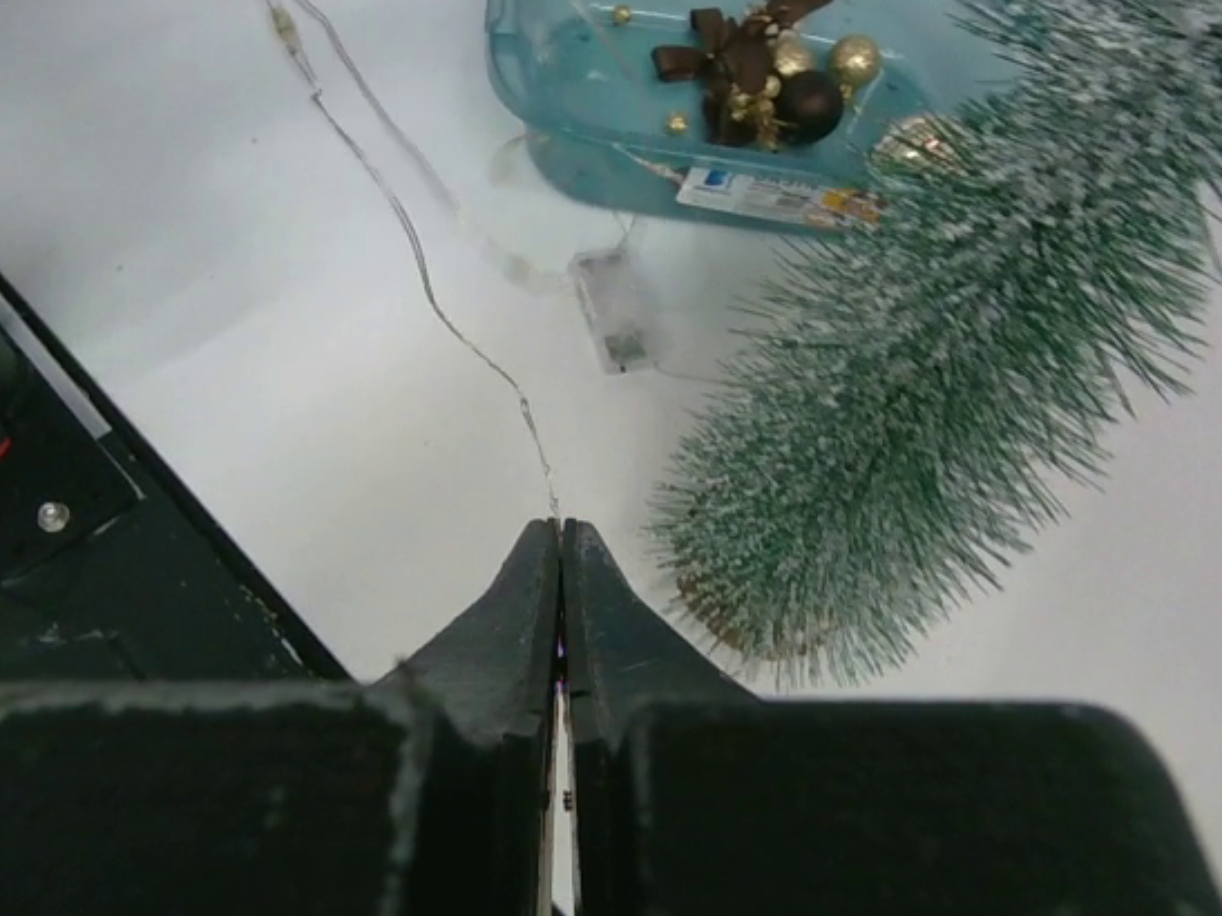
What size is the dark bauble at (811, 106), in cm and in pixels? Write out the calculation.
Actual size ≈ 4.5 cm
Edge pixels: (779, 116), (843, 97)
Apparent size = sqrt((843 - 779)^2 + (116 - 97)^2) = 67 px
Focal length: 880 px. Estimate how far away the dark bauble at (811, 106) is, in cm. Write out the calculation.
Distance from the camera = focal length * actual size / apparent size = 880 * 4.5 / 67 = 59.1 cm
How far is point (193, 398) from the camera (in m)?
0.46
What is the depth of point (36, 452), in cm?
42.6
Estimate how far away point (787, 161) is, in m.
0.49
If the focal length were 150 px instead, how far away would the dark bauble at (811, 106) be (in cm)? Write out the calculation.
Distance from the camera = focal length * actual size / apparent size = 150 * 4.5 / 67 = 10.1 cm
